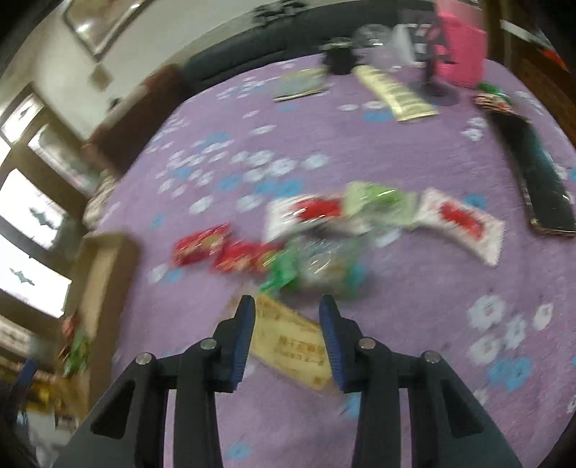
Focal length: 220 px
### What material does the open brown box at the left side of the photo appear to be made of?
It appears to be cardboard.

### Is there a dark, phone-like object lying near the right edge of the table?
Yes, there is.

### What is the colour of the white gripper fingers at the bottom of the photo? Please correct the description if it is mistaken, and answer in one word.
Black

### What's the camera depth reading for the spot near (298, 84)? Use a full sentence.
Measured from the camera, the spot near (298, 84) is 0.300 m away.

### Compute the norm of the vector from the yellow packet near (292, 345) to the spot near (298, 84). Use a full sentence.
Going straight from the yellow packet near (292, 345) to the spot near (298, 84) covers 0.372 m.

### Which of the two, the spot near (338, 57) or the yellow packet near (292, 345), is further from the camera? Use a full sentence.
Of the spot near (338, 57) and the yellow packet near (292, 345), the more remote from the camera is the spot near (338, 57).

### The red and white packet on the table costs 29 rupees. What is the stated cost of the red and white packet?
The stated cost of the packet is 29 rupees.

